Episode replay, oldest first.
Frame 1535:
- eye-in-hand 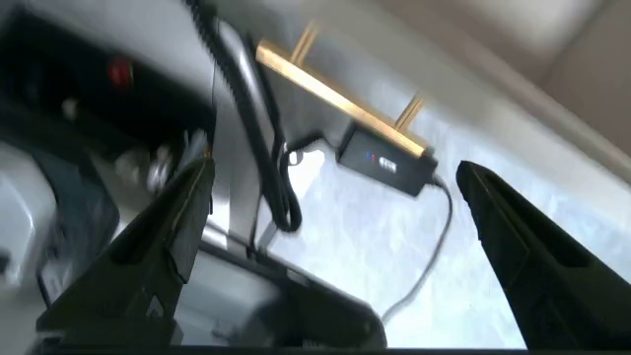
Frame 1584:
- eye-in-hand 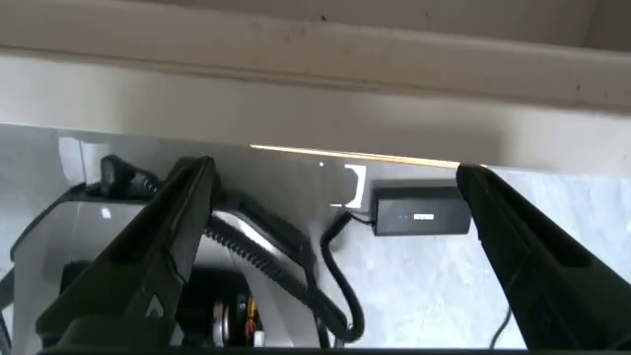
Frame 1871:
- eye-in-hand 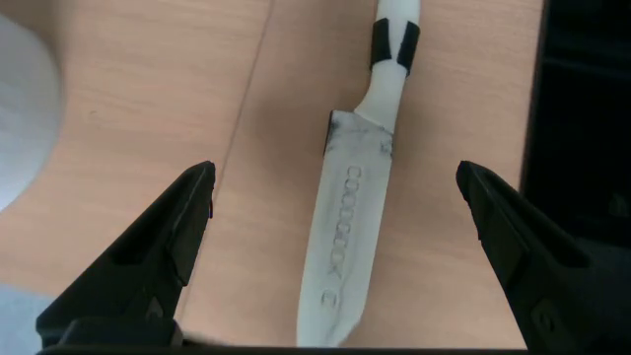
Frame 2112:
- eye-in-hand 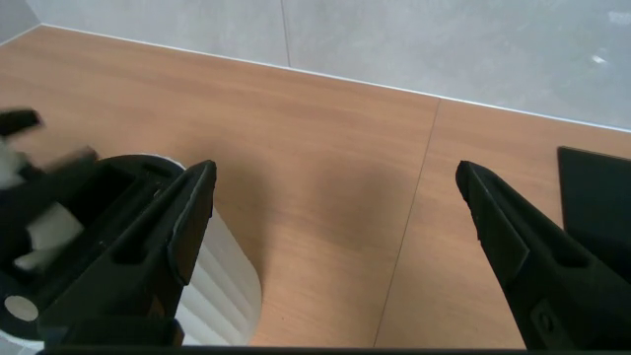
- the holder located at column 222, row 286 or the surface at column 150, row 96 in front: the holder located at column 222, row 286
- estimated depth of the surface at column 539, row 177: 463 mm
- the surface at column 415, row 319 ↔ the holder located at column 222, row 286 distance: 219 mm
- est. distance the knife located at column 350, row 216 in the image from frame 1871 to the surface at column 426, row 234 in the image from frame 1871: 53 mm
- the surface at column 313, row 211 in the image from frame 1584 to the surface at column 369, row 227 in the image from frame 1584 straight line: 129 mm
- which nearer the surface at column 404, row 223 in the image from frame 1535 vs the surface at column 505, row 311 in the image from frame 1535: the surface at column 404, row 223 in the image from frame 1535
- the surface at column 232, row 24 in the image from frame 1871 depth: 229 mm
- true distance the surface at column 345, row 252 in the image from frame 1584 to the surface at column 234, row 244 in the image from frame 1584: 368 mm
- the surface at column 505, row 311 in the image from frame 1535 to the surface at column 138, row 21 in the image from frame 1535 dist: 1092 mm
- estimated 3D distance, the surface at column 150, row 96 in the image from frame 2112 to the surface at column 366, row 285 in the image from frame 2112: 540 mm
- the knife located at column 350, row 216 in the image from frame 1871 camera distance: 191 mm
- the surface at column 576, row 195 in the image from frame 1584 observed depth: 672 mm
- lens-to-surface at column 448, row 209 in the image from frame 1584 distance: 662 mm
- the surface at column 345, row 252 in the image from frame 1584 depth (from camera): 737 mm
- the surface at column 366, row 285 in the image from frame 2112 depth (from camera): 377 mm
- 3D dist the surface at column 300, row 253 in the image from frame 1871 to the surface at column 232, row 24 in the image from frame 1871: 166 mm
